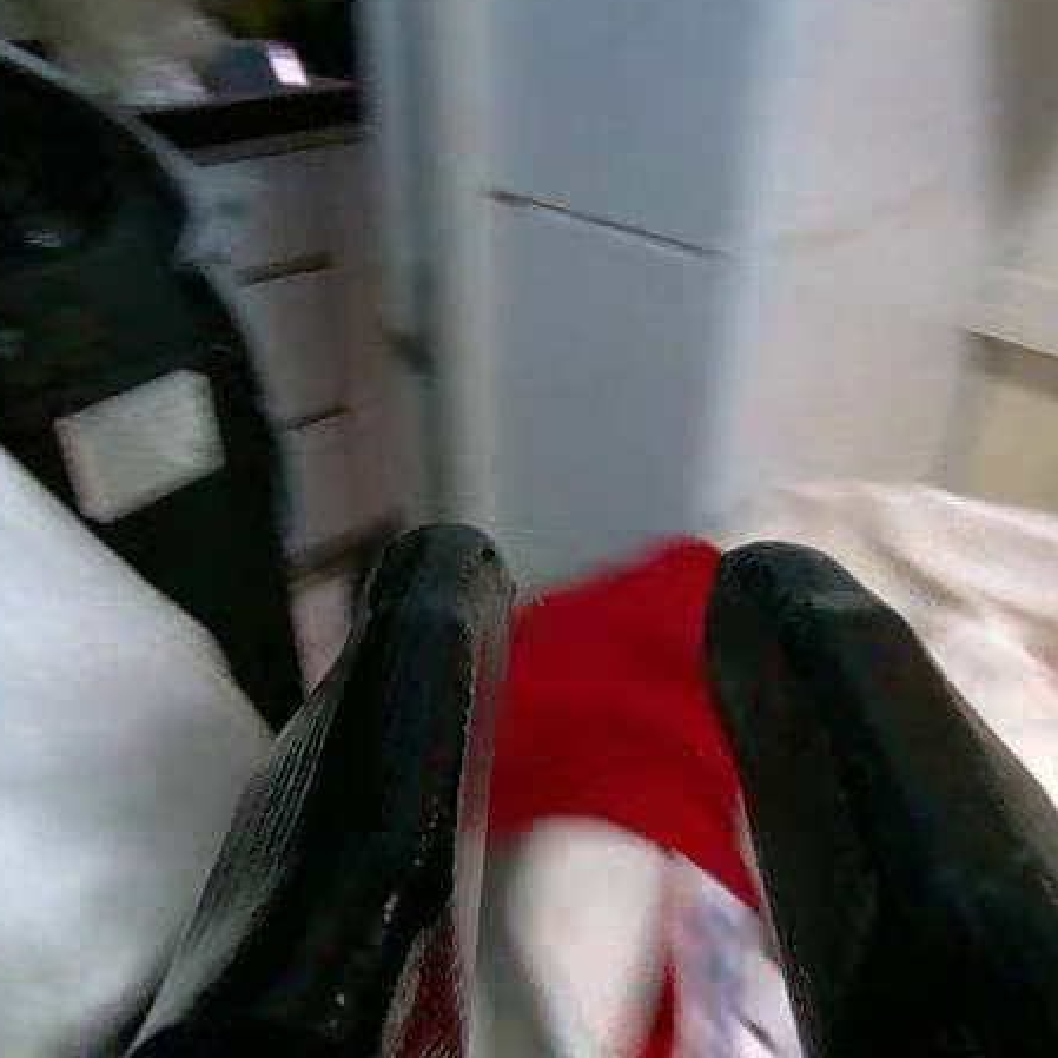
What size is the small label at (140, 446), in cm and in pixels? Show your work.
Actual size ≈ 7.2 cm
Opposite edges: (70, 476), (216, 415)
Apparent size = √((216 - 70)² + (476 - 415)²) = 158 px
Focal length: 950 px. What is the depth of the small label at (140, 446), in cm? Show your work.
Depth = focal length × actual size / apparent size = 950 × 7.2 / 158 = 43.3 cm
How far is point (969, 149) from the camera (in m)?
0.425
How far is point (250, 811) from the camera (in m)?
0.065
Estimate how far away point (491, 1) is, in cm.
36.6
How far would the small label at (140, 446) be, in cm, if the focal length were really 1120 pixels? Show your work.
Depth = focal length × actual size / apparent size = 1120 × 7.2 / 158 = 51.0 cm
